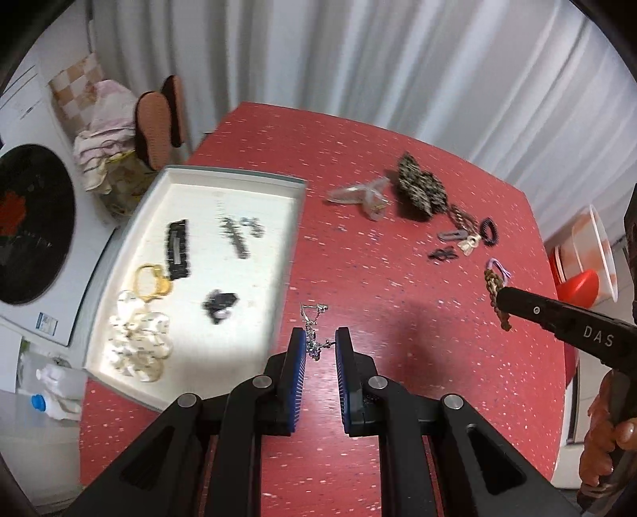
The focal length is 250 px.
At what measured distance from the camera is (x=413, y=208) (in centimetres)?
35.4

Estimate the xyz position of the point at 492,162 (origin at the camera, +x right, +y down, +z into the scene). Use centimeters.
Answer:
(55.1, -35.4, 58.9)

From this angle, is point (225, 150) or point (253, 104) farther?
point (253, 104)

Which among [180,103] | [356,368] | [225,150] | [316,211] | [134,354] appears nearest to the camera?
[356,368]

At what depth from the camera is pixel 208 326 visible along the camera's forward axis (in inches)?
9.07

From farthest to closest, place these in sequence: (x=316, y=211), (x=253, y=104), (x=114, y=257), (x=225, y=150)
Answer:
(x=253, y=104) → (x=225, y=150) → (x=316, y=211) → (x=114, y=257)

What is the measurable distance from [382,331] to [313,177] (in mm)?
239

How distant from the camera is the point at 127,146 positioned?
1.525 ft

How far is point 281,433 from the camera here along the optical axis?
6.6 cm

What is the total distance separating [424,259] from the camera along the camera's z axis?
0.31 m

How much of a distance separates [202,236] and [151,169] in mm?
483

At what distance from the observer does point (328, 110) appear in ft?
2.03

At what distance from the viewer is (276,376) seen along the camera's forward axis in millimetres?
86

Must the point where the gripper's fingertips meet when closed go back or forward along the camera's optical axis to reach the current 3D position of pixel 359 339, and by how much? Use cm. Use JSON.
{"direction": "forward", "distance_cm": 12.3}

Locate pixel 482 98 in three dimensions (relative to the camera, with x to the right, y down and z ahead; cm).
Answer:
(43.5, -46.9, 43.0)

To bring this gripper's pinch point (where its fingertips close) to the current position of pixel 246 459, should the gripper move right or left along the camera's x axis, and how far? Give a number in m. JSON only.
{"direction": "left", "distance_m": 0.018}

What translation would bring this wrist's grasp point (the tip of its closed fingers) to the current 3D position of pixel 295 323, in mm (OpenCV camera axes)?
(-27, 18, 120)

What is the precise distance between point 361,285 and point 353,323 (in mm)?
47

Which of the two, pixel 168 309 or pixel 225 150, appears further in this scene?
pixel 225 150

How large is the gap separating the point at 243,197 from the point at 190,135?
2.194ft

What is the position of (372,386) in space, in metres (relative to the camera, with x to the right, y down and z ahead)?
(0.017, 0.039, 0.076)

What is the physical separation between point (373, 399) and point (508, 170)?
88.4 centimetres

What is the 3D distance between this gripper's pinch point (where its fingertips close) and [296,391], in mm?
53

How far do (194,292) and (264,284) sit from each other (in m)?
0.08

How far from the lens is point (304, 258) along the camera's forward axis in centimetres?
28.6

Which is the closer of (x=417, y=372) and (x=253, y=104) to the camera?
(x=417, y=372)

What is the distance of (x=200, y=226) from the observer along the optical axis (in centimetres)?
27.8
